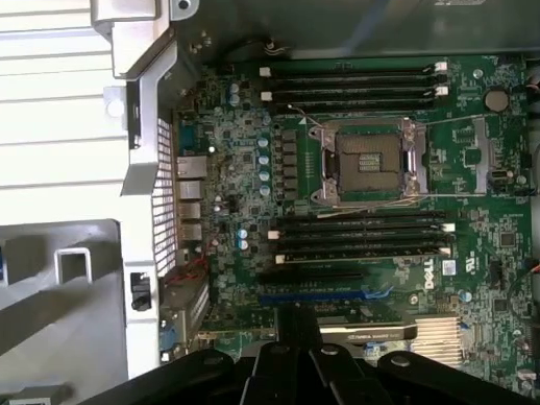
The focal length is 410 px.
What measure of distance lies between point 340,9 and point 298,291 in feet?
0.746

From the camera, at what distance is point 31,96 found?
1.209 feet

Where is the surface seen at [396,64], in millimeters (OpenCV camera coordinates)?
(110, -120, 353)

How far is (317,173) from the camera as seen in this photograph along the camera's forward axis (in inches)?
14.12

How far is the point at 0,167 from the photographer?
0.371 m

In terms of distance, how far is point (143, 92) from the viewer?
0.725 feet

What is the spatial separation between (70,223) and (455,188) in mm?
349

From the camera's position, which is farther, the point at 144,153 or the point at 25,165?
the point at 25,165

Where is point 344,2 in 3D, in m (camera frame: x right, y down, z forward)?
(0.042, -0.114, 0.230)

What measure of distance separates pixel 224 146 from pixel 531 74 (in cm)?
27.9

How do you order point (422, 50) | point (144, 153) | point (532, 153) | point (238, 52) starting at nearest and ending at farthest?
point (144, 153) → point (238, 52) → point (422, 50) → point (532, 153)

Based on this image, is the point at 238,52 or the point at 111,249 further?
the point at 111,249

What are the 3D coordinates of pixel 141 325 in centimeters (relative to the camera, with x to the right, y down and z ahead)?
(-6.6, 6.3, 20.9)

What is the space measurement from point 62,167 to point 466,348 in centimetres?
40.1

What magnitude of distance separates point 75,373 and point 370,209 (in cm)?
30.7

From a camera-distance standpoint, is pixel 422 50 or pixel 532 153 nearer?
pixel 422 50

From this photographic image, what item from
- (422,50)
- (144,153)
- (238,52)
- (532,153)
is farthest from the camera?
(532,153)

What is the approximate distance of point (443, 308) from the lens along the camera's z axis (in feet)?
1.200

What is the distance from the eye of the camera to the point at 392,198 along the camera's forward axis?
35.9cm

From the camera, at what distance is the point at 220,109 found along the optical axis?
355 mm

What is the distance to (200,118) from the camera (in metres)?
0.356

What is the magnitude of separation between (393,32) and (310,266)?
199mm

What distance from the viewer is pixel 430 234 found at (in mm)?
349
